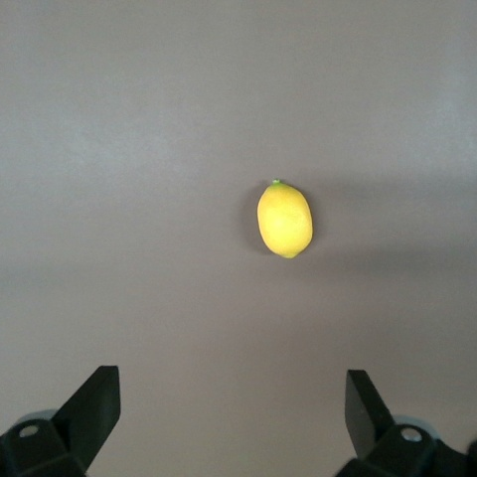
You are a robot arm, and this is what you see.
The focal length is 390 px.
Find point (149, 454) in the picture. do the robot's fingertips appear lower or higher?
Higher.

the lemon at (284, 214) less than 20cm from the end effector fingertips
No.

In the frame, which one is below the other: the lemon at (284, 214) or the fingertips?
The fingertips.

